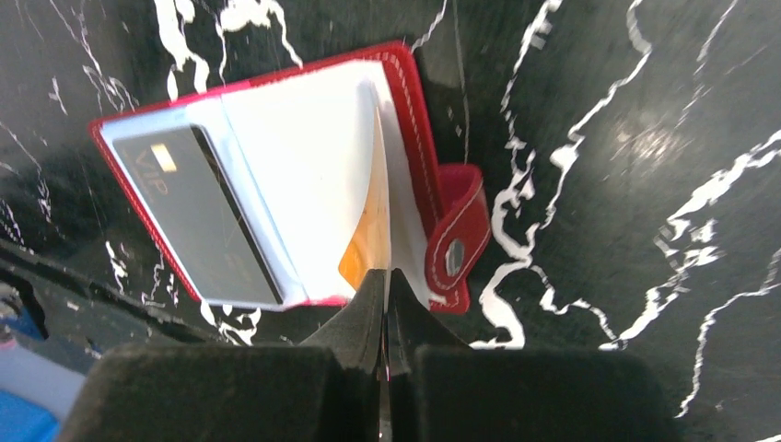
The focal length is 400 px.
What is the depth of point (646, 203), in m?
0.12
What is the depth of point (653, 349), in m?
0.15
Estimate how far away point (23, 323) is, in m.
0.33
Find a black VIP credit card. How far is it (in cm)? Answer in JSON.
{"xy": [171, 165], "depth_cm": 15.9}
